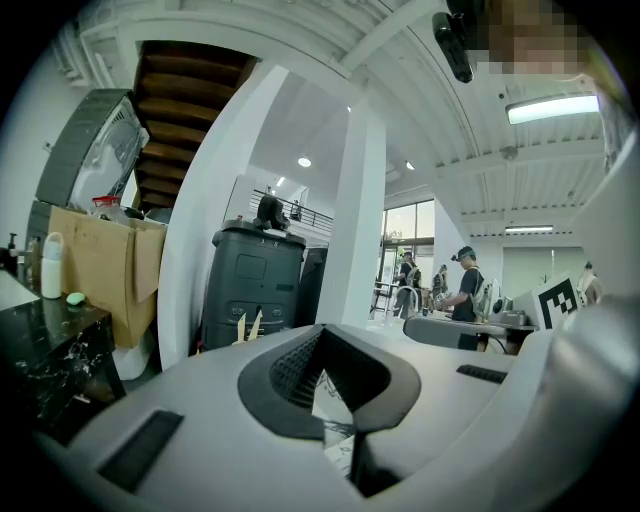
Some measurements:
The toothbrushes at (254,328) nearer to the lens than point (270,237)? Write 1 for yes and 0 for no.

1

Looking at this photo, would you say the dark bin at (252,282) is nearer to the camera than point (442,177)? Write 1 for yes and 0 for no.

1

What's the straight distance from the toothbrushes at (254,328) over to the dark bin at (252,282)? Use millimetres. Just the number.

397

